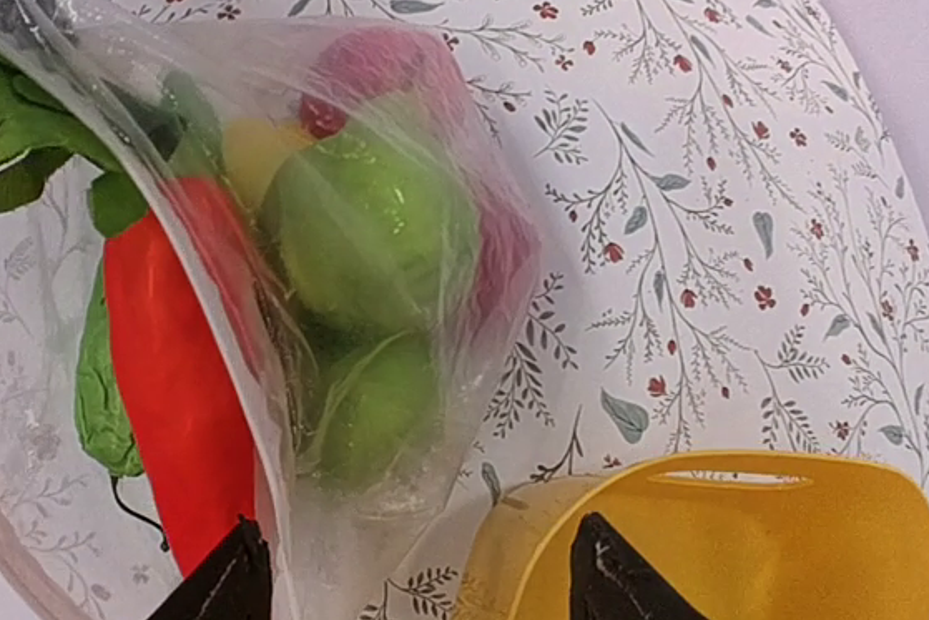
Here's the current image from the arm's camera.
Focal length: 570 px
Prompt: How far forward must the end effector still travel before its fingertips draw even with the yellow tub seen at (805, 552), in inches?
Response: 2.7 inches

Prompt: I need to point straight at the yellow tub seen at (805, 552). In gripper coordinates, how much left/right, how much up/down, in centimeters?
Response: right by 20.5 centimeters / down by 14.7 centimeters

